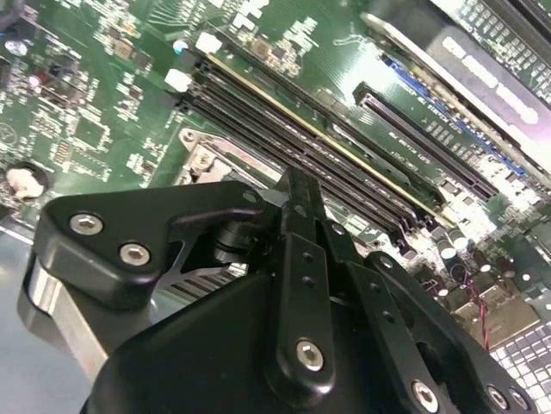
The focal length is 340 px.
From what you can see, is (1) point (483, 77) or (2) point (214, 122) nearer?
(1) point (483, 77)

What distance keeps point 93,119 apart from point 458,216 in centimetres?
21.1

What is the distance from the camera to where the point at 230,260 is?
0.110 meters

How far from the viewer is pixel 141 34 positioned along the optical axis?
15.6 cm

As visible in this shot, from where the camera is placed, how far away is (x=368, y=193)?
19.1 centimetres

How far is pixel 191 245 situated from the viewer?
0.322ft

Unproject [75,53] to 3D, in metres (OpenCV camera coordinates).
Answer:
(-0.096, -0.073, 0.162)

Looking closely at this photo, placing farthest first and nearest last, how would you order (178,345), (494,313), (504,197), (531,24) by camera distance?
(494,313), (504,197), (531,24), (178,345)

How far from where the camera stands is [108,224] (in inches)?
2.91

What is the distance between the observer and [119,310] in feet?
0.227

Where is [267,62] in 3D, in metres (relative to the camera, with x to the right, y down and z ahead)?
(-0.003, -0.066, 0.158)

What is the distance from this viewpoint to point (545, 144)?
9.9 cm

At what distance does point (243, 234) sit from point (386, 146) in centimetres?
10.5

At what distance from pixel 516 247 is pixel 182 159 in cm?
20.7

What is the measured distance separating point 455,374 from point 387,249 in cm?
13.4

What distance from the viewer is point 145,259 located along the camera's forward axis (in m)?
0.071

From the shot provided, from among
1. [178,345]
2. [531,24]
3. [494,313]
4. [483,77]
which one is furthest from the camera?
[494,313]

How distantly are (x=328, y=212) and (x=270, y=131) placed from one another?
0.060 meters

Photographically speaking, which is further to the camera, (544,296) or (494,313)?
(494,313)

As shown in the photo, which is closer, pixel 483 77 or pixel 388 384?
pixel 388 384

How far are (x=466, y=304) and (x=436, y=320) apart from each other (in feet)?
0.474

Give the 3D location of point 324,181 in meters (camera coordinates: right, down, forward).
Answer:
(0.027, -0.013, 0.187)

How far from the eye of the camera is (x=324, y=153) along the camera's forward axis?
0.181m
